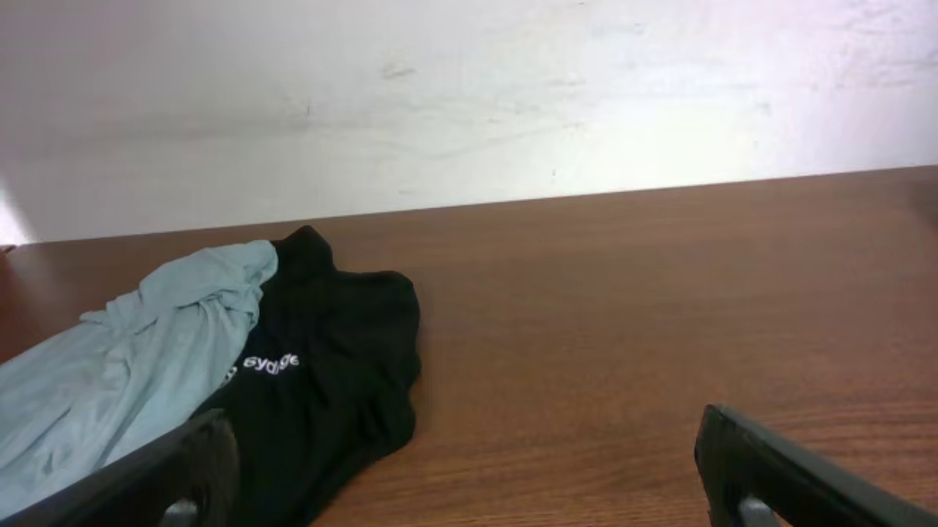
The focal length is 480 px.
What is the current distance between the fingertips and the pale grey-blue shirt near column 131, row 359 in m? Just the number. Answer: 0.354
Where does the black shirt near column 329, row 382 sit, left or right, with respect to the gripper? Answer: left
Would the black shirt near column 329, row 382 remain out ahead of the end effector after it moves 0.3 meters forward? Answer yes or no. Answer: No
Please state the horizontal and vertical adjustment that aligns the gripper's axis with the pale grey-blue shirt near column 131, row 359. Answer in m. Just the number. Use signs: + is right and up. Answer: [-0.248, -0.143]
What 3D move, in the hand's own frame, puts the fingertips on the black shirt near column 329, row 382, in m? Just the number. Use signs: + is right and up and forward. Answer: [-0.094, -0.140, 0.180]
